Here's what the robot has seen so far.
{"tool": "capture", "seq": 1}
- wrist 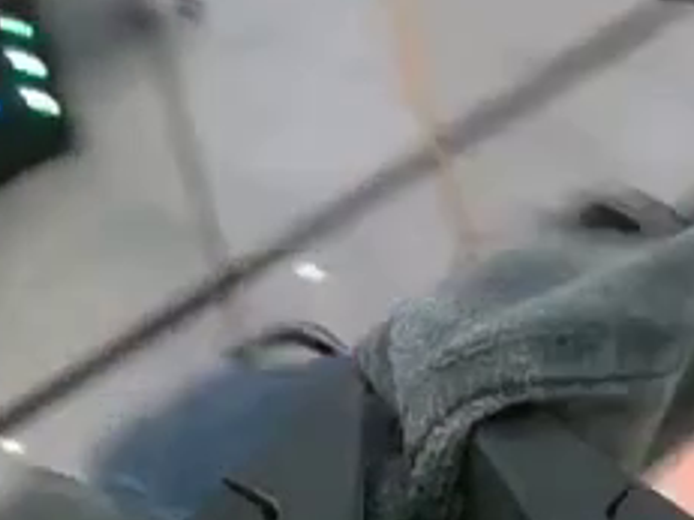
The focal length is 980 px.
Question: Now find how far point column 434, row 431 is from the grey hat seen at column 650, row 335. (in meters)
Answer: ~0.03 metres

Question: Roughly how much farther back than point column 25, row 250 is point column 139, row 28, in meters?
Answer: ~0.84 metres

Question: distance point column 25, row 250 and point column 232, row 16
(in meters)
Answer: ~1.22 metres

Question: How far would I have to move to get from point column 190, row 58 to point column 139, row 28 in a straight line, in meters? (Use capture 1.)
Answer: ~0.31 metres

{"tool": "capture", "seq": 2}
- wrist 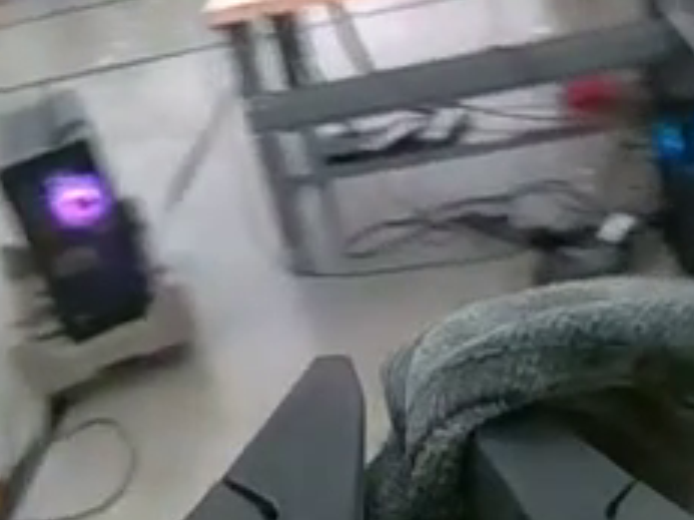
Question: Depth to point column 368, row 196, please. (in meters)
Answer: ~3.12 metres

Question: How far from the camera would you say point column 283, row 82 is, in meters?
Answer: ~2.79 metres

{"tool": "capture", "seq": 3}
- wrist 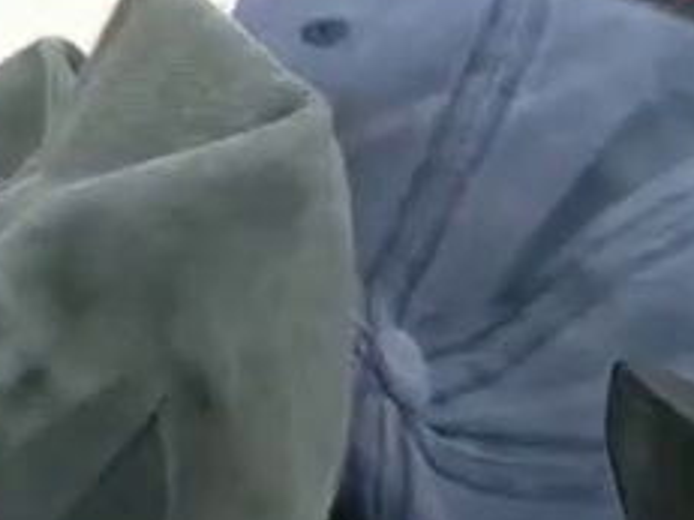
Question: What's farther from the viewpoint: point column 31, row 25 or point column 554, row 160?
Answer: point column 31, row 25

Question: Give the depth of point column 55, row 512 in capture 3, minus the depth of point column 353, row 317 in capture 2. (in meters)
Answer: -2.55 metres

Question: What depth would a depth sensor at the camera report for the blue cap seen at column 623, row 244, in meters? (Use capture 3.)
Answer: ~0.18 metres

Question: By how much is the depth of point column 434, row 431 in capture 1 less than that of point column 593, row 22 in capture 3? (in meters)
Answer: 0.10 metres

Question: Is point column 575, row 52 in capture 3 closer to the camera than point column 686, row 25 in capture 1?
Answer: yes

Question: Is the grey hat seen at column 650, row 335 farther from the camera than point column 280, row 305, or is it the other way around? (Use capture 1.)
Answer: point column 280, row 305

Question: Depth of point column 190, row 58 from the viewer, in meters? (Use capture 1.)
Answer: ~3.01 metres

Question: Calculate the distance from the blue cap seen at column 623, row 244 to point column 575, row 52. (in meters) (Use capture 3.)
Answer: ~0.04 metres

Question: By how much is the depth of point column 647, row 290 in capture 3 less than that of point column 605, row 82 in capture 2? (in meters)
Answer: 2.44 metres

